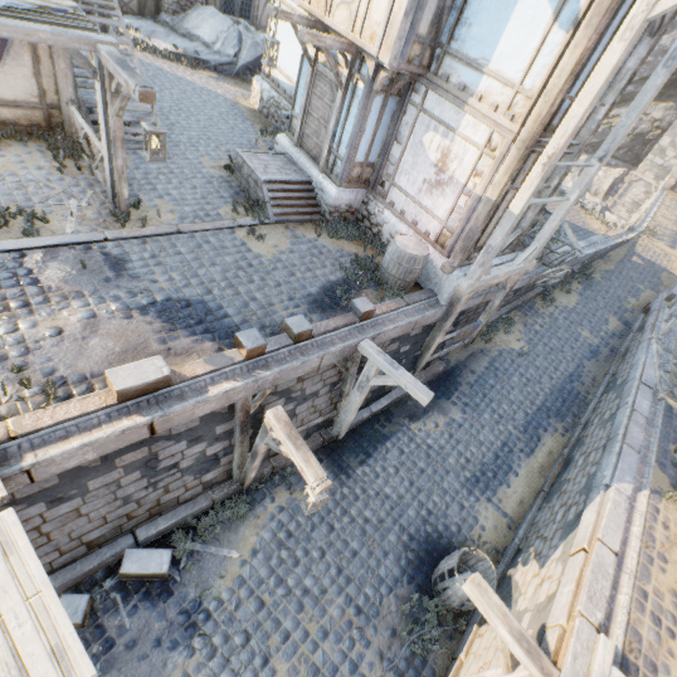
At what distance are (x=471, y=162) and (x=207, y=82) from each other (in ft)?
41.6

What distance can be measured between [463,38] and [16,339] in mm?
9757

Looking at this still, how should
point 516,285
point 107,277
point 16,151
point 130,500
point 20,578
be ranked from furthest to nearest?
point 516,285
point 16,151
point 107,277
point 130,500
point 20,578

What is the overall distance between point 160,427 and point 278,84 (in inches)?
535

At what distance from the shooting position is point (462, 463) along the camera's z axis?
35.1ft

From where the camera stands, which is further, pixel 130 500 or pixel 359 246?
pixel 359 246

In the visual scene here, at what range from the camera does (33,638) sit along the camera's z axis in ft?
12.4

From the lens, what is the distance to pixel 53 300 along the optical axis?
6915 millimetres

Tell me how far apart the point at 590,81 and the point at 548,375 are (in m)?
9.03

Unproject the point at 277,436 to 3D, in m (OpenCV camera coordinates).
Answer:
(-0.95, 1.56, 6.40)

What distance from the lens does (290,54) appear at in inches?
551

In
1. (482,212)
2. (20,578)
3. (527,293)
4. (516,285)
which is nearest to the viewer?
(20,578)

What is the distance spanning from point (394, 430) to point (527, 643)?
6.21 m

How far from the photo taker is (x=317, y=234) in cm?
1067

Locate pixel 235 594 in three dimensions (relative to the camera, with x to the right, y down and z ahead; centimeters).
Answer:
(-188, 476, 743)

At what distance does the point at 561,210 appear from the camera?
998 cm

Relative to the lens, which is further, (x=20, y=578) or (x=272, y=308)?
(x=272, y=308)

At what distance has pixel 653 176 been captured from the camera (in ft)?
107

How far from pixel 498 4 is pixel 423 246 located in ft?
15.3

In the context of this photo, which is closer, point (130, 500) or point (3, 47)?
point (130, 500)

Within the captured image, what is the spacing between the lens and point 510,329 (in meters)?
14.3

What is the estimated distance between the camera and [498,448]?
11155 millimetres

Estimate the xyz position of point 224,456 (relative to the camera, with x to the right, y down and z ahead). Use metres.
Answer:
(-2.20, 2.31, 7.93)
